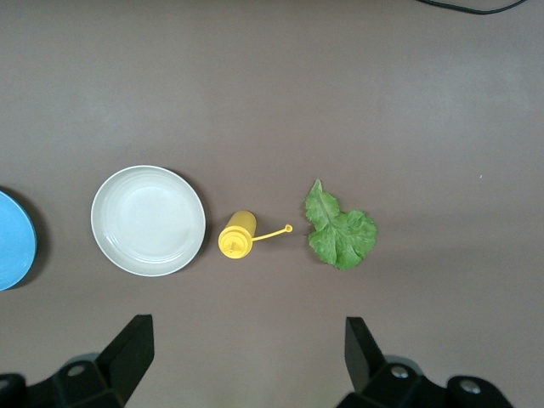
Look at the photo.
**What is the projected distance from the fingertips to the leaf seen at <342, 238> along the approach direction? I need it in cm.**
In the gripper's forward direction, the gap from the tips to the leaf seen at <342, 238> measures 42.1 cm.

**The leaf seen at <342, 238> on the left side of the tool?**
no

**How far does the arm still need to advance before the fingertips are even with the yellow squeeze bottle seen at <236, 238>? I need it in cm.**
The forward offset of the yellow squeeze bottle seen at <236, 238> from the gripper's fingertips along the gripper's pointing direction is 28.5 cm.

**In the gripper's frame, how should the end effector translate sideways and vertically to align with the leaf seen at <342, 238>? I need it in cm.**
The in-plane displacement from the gripper axis to the leaf seen at <342, 238> amounts to 13.8 cm to the right and 4.8 cm down.

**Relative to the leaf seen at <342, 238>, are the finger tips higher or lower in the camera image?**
The finger tips are lower in the camera image.

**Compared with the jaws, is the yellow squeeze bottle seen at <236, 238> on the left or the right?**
The yellow squeeze bottle seen at <236, 238> is positioned to the gripper's left.

